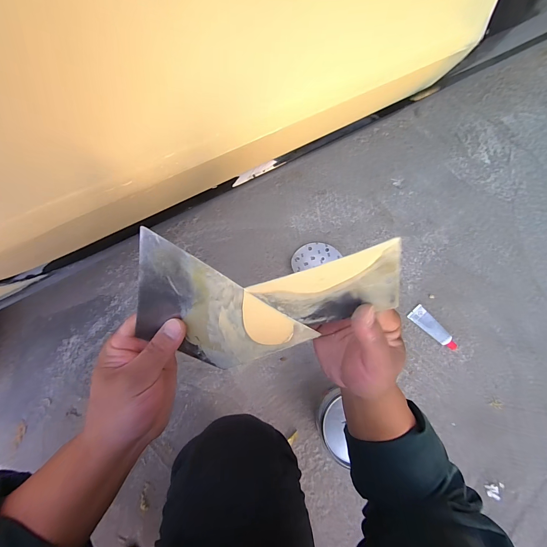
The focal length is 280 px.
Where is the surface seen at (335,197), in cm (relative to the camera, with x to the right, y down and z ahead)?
(17.5, -21.6, 78.7)

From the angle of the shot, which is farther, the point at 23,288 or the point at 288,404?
the point at 288,404

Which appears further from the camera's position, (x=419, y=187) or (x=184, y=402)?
(x=419, y=187)

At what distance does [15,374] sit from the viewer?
685 mm

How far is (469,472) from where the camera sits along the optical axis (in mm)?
621

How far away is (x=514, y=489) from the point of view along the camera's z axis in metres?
0.615

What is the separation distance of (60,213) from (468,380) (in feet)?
2.799

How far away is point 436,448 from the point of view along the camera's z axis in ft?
1.035

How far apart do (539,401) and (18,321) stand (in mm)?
1302

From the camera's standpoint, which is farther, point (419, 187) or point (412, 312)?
point (419, 187)

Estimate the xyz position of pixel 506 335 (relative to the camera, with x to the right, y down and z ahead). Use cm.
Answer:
(57.5, 15.3, 68.3)

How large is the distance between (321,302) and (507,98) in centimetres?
107.9

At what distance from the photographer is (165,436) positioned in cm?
65.5

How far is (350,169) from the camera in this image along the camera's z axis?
0.802 metres

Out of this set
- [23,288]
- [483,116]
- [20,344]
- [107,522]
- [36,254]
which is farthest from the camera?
[483,116]

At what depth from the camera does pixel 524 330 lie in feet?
2.238

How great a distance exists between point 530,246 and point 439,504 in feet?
2.466

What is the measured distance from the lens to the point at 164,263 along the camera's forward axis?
0.732ft

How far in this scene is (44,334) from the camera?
2.330ft

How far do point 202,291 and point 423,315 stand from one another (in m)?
0.633

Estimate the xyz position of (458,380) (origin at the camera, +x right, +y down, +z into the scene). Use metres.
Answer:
(0.443, 0.257, 0.664)

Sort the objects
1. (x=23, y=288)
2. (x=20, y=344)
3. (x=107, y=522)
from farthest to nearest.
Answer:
(x=20, y=344) → (x=107, y=522) → (x=23, y=288)

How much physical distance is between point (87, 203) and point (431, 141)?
90.6 cm
